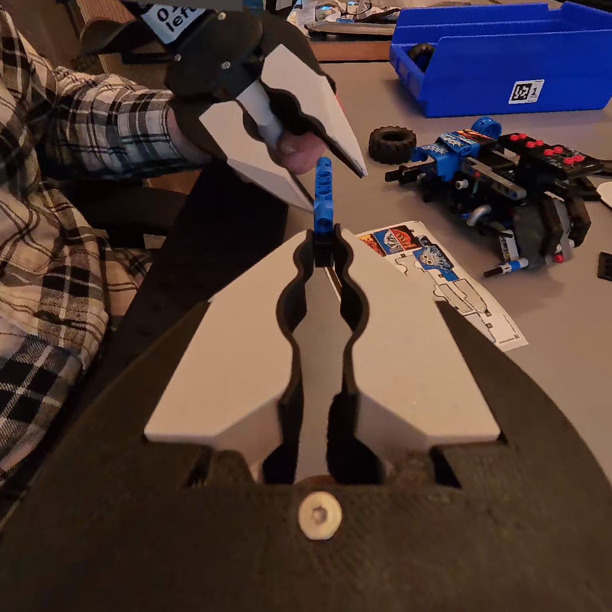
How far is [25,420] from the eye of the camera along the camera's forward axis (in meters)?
0.183

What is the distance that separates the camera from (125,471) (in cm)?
6.3

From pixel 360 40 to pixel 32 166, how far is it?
2.235 feet

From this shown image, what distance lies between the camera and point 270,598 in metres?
0.047

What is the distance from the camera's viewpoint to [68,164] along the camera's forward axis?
1.215 ft

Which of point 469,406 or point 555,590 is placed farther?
point 469,406

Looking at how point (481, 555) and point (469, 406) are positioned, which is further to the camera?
point (469, 406)

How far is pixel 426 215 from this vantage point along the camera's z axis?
33.3cm

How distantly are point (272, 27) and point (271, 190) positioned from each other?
4.31 inches

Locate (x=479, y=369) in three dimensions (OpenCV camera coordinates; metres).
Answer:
(0.037, 0.013, 0.076)

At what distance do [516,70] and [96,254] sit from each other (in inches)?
20.83

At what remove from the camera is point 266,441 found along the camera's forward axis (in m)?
0.075

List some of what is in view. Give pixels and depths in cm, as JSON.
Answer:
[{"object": "loose tyre", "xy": [391, 144], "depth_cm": 38.3}, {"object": "main truck chassis", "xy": [512, 190], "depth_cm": 24.5}, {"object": "table", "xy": [597, 338], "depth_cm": 23.5}, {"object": "blue bin", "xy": [512, 60], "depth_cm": 41.3}, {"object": "small blue subassembly", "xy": [322, 192], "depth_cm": 13.6}, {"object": "sticker sheet", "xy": [442, 274], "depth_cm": 28.1}]

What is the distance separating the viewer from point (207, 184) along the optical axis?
14.07 inches

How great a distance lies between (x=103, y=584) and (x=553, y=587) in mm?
54

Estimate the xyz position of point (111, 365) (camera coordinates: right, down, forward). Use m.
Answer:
(-0.114, 0.033, 0.225)

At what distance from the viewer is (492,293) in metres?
0.267
